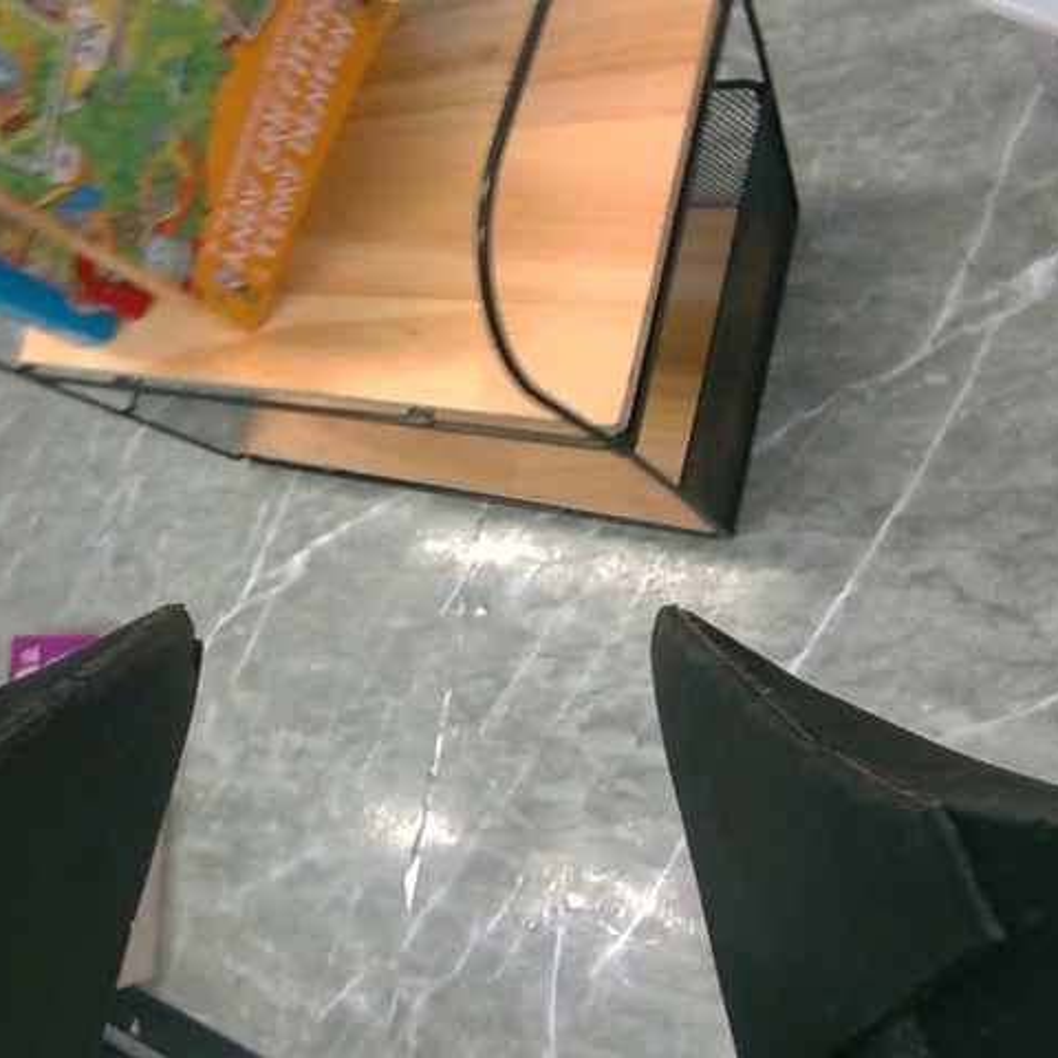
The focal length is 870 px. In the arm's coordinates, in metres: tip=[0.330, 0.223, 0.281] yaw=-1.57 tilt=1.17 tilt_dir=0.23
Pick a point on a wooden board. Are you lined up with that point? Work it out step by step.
Wooden board: pixel (378, 320)
Going straight down, the gripper lands at: (741, 691)
Error right in the image ≈ -0.076 m
Error up in the image ≈ 0.118 m
Image right, in the arm's axes = (cos(yaw), sin(yaw)) = (cos(-1.57), sin(-1.57)) = (0.001, -1.000)
Image up, in the arm's axes = (-sin(yaw), cos(yaw)) = (1.000, 0.001)
Move = error right · image right + error up · image up = -0.076 · (0.001, -1.000) + 0.118 · (1.000, 0.001) = (0.118, 0.076) m
Goal = tip + move = (0.330, 0.223) + (0.118, 0.076) = (0.448, 0.299) m
Length of the move = √(0.118² + 0.076²) = 0.140 m
Lined up (within 0.02 m)? 0.140 ≥ 0.02, so no
